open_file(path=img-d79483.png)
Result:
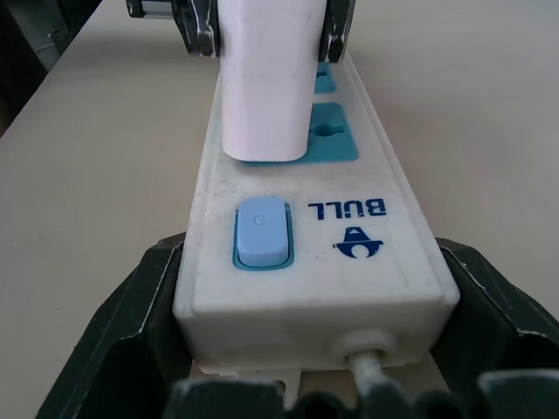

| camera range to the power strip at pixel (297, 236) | 3in |
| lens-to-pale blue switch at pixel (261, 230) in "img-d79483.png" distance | 3in |
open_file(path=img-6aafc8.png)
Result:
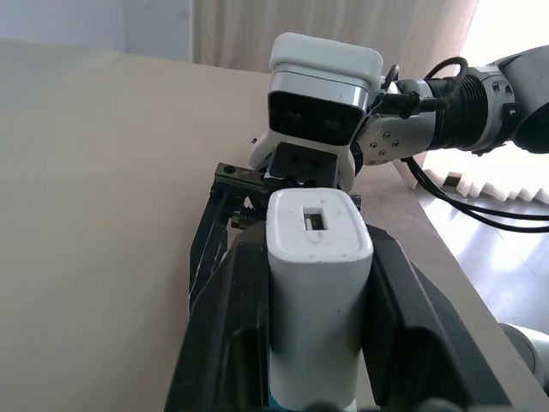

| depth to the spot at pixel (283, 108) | 6in |
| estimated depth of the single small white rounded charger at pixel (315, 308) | 3in |
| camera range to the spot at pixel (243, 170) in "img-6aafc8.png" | 7in |
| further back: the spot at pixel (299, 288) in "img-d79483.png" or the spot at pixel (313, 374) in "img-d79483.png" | the spot at pixel (313, 374) in "img-d79483.png" |
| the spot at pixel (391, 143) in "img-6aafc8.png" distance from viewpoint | 10in |
